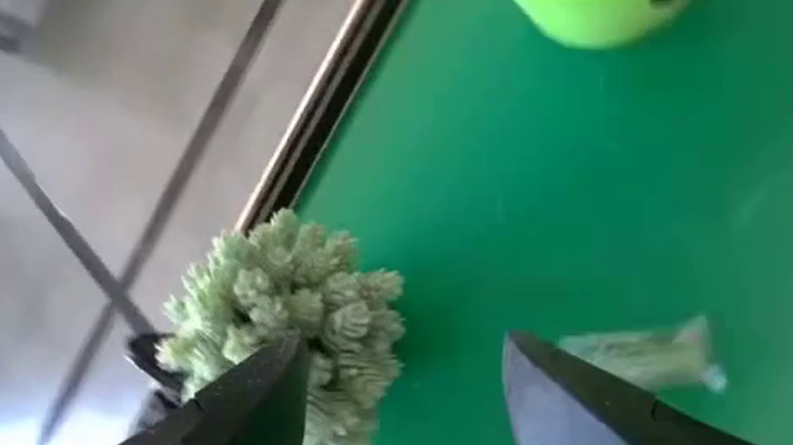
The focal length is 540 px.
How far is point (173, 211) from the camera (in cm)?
178.2
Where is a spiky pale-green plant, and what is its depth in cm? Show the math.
Position in the image: (277, 283)
Opposite edges: (189, 272), (390, 382)
Size in the image = √((390 − 189)² + (382 − 272)²) = 229 px
Physical size ≈ 12.8 cm
Distance from the camera = focal length × physical size / size in the image = 540 × 12.8 / 229 = 30.2 cm
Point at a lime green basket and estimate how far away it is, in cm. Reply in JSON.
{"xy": [598, 0], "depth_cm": 25.7}
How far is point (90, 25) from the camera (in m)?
2.177
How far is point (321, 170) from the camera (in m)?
0.432
